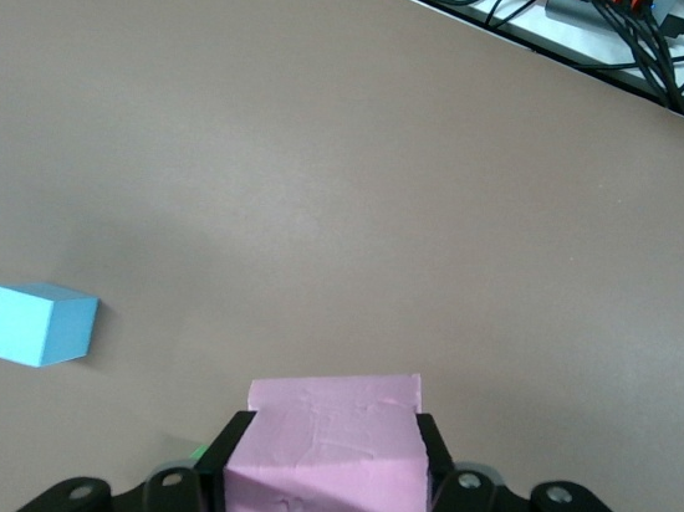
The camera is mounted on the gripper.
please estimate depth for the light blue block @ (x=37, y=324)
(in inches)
16.4

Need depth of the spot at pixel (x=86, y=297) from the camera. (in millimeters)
463

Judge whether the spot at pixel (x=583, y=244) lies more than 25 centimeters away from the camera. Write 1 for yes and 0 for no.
1

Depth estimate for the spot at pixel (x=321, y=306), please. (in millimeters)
443

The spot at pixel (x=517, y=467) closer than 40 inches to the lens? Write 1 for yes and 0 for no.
1

